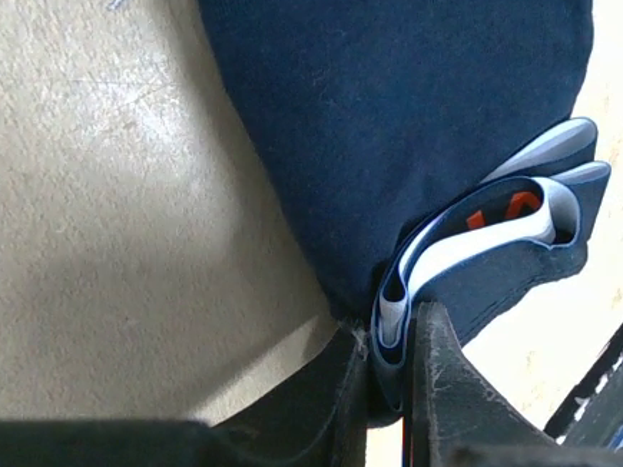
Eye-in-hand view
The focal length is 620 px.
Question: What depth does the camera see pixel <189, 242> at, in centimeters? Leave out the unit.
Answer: 13.0

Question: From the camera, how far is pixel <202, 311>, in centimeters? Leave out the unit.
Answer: 13.7

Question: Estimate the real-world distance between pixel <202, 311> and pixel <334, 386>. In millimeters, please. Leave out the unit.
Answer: 49

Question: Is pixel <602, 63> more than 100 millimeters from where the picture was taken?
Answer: yes

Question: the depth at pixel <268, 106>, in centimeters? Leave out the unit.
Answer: 11.9

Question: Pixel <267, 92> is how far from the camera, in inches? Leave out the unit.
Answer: 4.6

